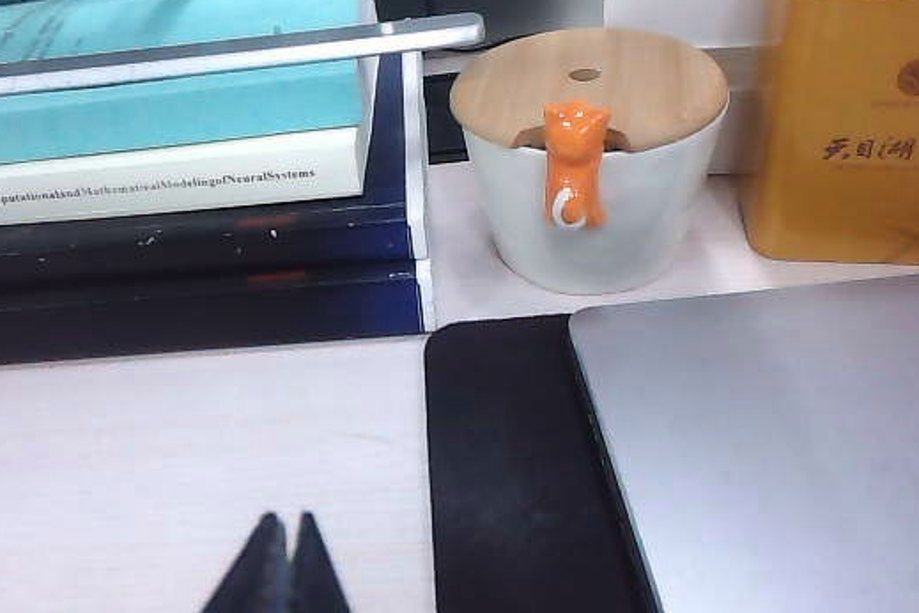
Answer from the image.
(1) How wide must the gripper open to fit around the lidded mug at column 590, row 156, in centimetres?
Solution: 8.8
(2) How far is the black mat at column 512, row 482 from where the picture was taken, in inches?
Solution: 10.3
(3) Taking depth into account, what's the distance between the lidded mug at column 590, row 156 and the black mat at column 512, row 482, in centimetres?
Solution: 11.0
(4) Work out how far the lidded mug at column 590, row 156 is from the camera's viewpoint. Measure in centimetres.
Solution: 27.2
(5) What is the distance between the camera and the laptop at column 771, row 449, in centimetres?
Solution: 23.7
